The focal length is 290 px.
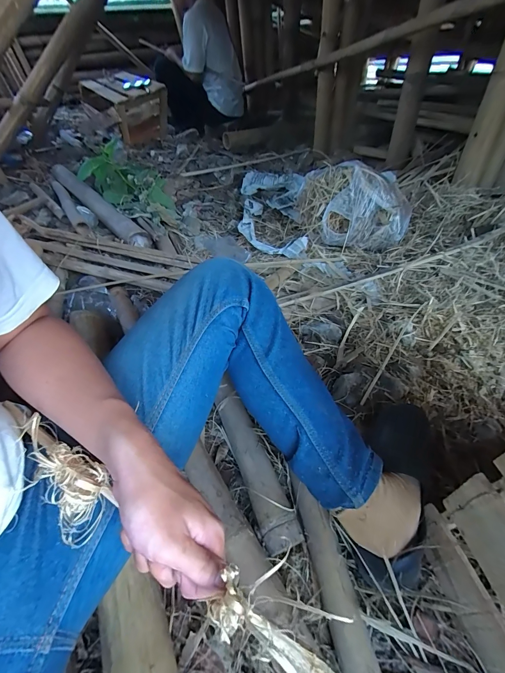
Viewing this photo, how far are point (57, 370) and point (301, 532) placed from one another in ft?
1.233

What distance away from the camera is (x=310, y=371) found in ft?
1.384

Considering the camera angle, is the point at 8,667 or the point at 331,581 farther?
the point at 331,581

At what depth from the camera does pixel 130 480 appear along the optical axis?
223mm

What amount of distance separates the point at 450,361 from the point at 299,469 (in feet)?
1.535

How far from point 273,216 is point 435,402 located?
2.948ft

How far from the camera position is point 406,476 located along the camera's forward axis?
1.308 feet

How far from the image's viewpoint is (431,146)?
1.491 m

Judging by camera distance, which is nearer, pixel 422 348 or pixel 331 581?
pixel 331 581

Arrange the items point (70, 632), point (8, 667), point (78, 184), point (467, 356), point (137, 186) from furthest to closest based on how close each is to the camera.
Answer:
point (78, 184) → point (137, 186) → point (467, 356) → point (70, 632) → point (8, 667)

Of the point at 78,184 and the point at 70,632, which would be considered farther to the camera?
the point at 78,184

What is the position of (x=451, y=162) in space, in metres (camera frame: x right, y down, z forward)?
(0.814, -0.714, 1.186)

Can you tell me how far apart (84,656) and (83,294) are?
0.708 metres

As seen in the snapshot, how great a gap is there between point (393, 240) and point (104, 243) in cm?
86.5

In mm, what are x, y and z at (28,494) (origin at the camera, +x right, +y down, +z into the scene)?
(-216, 152, 279)

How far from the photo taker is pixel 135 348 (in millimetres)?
377

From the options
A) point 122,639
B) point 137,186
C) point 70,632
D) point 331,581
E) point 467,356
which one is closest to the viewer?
point 70,632

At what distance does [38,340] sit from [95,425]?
128mm

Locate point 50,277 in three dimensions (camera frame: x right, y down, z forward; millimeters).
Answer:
(-224, -66, 322)

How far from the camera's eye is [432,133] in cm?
148.8

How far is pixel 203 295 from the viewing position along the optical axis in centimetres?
39.4

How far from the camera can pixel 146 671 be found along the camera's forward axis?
0.299m

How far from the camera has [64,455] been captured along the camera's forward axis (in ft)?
0.870
